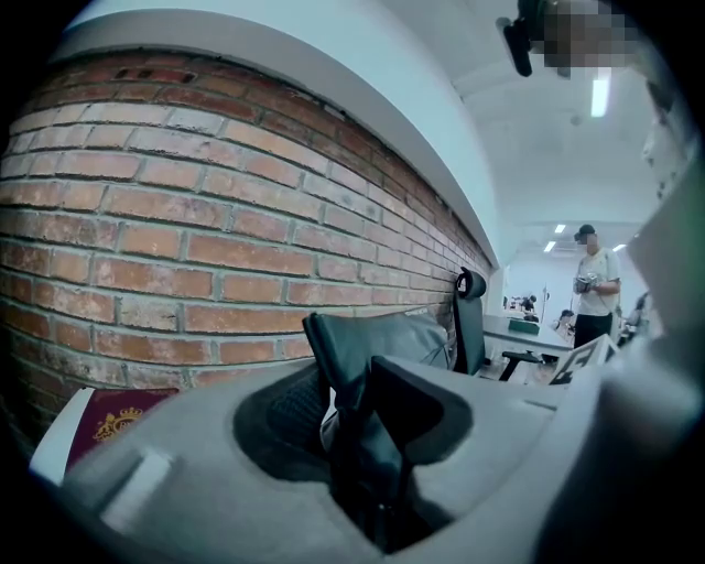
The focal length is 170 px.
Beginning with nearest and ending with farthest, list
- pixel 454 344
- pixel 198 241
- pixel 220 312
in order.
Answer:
1. pixel 198 241
2. pixel 220 312
3. pixel 454 344

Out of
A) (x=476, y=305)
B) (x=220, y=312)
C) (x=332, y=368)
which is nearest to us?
(x=332, y=368)

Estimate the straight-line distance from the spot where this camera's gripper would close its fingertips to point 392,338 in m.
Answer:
0.061

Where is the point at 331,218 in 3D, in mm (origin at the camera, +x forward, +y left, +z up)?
(361, 47, 138)

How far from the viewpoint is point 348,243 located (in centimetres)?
39.7

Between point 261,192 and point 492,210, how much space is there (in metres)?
1.447

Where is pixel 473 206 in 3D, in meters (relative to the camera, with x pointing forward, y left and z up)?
(0.665, -0.588, 0.356)

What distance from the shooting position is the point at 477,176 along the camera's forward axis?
0.698 metres

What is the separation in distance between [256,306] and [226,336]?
7.6 cm

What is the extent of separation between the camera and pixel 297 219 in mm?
314

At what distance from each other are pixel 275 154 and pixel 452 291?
3.310 feet

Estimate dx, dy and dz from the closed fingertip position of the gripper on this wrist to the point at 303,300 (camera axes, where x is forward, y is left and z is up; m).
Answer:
(0.223, 0.108, 0.011)

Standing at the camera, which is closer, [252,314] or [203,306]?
[203,306]

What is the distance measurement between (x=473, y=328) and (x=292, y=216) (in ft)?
3.192

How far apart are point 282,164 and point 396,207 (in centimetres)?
36.0

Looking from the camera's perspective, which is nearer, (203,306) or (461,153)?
(203,306)

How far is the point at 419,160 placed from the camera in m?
0.459

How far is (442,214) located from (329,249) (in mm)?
679

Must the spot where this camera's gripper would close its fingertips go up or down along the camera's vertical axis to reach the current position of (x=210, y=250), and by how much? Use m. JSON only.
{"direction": "up", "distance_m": 0.101}

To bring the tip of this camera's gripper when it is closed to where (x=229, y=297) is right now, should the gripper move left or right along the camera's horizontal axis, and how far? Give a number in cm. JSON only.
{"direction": "left", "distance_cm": 21.6}

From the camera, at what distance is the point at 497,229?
1158mm

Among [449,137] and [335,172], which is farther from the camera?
[449,137]

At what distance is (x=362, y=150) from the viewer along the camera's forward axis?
401 mm

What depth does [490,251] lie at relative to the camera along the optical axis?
4.161 ft

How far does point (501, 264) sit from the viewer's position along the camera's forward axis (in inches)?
63.13

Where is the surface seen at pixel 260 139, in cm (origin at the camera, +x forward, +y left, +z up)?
(24.3, 17.9, 27.6)

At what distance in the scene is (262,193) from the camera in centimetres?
26.5
